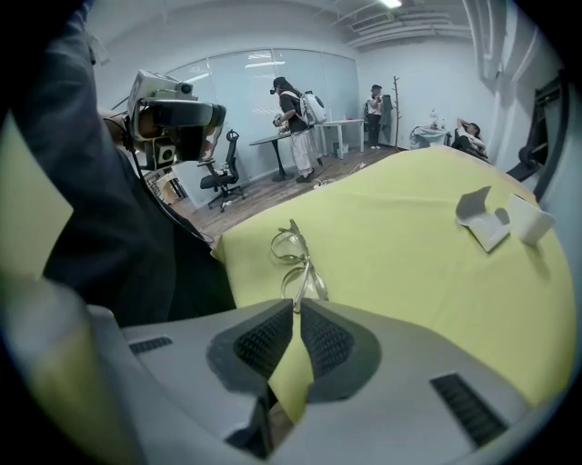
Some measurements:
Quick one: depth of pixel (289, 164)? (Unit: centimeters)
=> 260.9 centimeters or so.
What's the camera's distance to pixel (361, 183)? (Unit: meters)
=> Roughly 0.310 meters from the viewpoint.
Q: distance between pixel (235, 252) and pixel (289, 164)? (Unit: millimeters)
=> Somewhere around 2742 millimeters.
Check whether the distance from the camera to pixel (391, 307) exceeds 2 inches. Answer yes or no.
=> Yes
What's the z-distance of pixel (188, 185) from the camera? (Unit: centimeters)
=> It's roughly 191.0 centimeters from the lens.
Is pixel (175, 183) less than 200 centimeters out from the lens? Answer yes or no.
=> No
